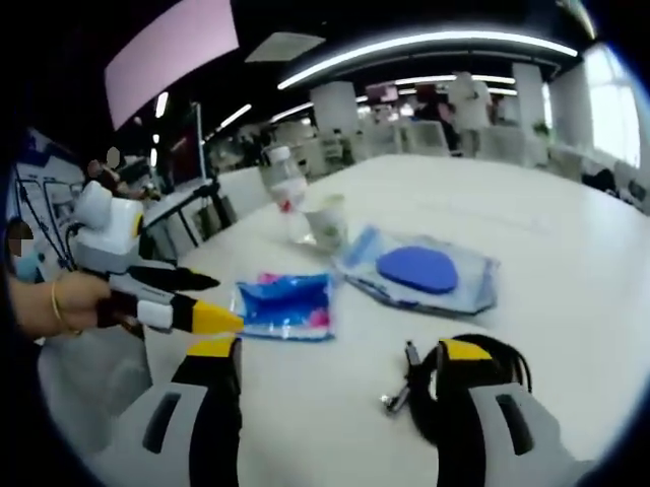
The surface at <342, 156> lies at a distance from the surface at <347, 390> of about 385 centimeters.
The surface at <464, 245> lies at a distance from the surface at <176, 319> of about 37 centimeters.
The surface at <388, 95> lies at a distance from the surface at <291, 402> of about 366 centimeters.
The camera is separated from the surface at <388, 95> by 268 centimeters.
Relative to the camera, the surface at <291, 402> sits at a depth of 16 centimeters.
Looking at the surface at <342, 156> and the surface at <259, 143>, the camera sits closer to the surface at <342, 156>.
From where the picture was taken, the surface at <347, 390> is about 16 centimeters away.
